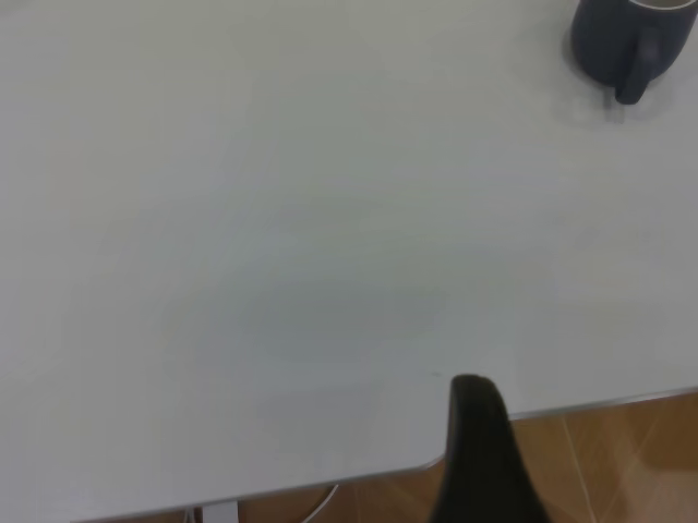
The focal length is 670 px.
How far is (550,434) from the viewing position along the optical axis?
1.244 m

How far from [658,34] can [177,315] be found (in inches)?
16.15

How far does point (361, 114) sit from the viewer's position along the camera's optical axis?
56.1cm

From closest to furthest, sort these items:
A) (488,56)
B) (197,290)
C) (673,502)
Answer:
(197,290)
(488,56)
(673,502)

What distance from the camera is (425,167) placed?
53.7cm

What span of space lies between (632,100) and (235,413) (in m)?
0.391

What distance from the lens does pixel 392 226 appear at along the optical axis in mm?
513

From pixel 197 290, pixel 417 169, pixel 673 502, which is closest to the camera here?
pixel 197 290

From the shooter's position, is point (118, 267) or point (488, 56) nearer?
point (118, 267)

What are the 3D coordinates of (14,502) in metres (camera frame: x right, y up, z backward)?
(-0.217, -0.149, -0.428)

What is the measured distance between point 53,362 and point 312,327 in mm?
180

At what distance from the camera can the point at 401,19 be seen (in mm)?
608

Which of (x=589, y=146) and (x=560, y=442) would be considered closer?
(x=589, y=146)

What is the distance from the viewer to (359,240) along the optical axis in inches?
20.01

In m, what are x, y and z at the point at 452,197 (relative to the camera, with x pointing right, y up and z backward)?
(0.075, 0.056, -0.524)

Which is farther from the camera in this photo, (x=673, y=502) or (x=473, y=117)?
(x=673, y=502)

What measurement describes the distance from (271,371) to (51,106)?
0.304 m

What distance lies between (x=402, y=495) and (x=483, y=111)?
0.796 m

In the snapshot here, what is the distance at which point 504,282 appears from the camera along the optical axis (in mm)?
491

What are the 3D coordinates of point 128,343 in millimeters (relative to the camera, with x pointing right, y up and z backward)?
(-160, -52, -472)

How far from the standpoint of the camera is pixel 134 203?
0.524 metres

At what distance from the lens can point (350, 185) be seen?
530mm

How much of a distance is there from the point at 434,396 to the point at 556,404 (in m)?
0.082
